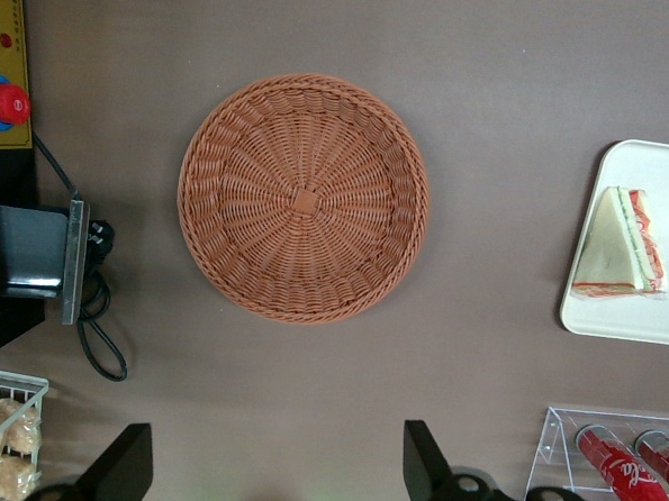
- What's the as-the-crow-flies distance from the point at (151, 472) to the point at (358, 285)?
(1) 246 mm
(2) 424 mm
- 2
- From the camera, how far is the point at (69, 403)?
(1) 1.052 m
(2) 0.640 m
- 2
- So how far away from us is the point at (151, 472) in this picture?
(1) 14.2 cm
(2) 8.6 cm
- 1
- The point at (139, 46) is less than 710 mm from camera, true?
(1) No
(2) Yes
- 2
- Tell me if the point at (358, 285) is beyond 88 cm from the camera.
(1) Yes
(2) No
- 2
